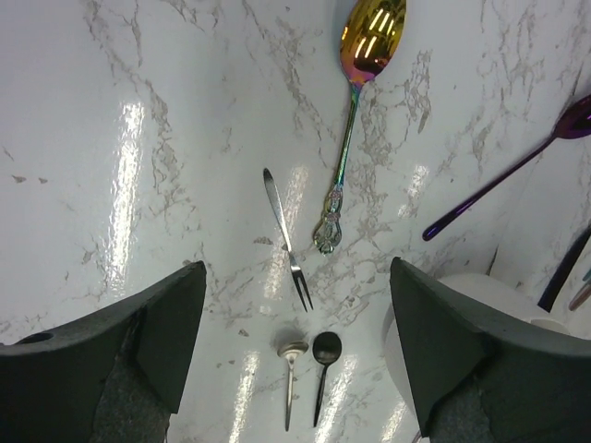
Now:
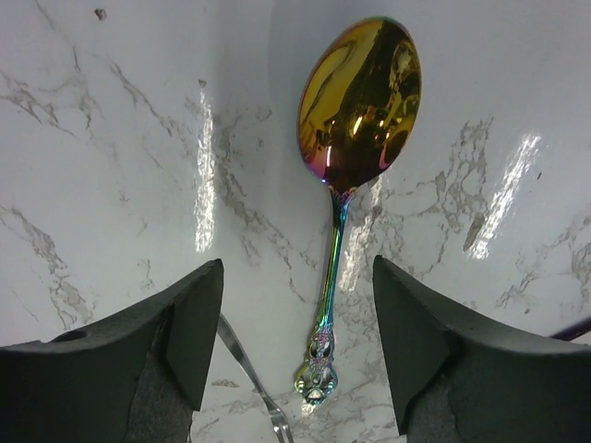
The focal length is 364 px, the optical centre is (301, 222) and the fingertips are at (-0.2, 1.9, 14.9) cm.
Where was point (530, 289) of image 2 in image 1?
[453, 164]
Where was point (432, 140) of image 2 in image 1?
[403, 59]
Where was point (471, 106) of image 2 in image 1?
[423, 40]
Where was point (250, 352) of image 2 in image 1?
[285, 210]
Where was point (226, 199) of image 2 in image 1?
[289, 86]
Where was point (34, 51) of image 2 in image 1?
out of view
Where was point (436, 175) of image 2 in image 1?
[404, 81]
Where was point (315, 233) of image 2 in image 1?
[337, 114]
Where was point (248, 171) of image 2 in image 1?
[305, 67]
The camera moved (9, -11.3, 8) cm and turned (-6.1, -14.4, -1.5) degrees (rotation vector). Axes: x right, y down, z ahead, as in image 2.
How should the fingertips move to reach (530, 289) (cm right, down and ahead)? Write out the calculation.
In image 1: (453, 164)
Lens distortion: small
With the camera's turn undone = (453, 164) rotated by (6.1, 14.4, 1.5) degrees = (584, 117)
Parallax in y = 117 - 289 = -172 px
Pixels from centre = 117 - 222 = -105 px
Depth = (focal length × move down - pixels from centre × move ahead) / parallax = (364 × (-11.3) - (-105) × 8) / (-172) = (-4113.2 - (-840)) / (-172) = -3273.2 / (-172) = 19.0 cm
Right of the camera = (x - centre x) × depth / focal length = (530 - 301) × 19.0 / 364 = 12.0 cm
Down from the camera = (y - centre y) × depth / focal length = (289 - 222) × 19.0 / 364 = 3.5 cm
From the fingertips = (right, down, depth) - fingertips = (12.0, 3.5, 19.0) - (-0.2, 1.9, 14.9) = (12.2, 1.6, 4.1) cm
Between the fingers? no
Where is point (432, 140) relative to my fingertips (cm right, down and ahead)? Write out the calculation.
In image 1: (403, 59)
Lens distortion: small
With the camera's turn undone = (403, 59) rotated by (6.1, 14.4, 1.5) degrees = (528, -9)
Parallax in y = -9 - 140 = -149 px
Pixels from centre = -9 - 222 = -231 px
Depth = (focal length × move down - pixels from centre × move ahead) / parallax = (364 × (-11.3) - (-231) × 8) / (-149) = (-4113.2 - (-1848)) / (-149) = -2265.2 / (-149) = 15.2 cm
Right of the camera = (x - centre x) × depth / focal length = (432 - 301) × 15.2 / 364 = 5.5 cm
Down from the camera = (y - centre y) × depth / focal length = (140 - 222) × 15.2 / 364 = -3.4 cm
From the fingertips = (right, down, depth) - fingertips = (5.5, -3.4, 15.2) - (-0.2, 1.9, 14.9) = (5.7, -5.3, 0.3) cm
Between the fingers? no
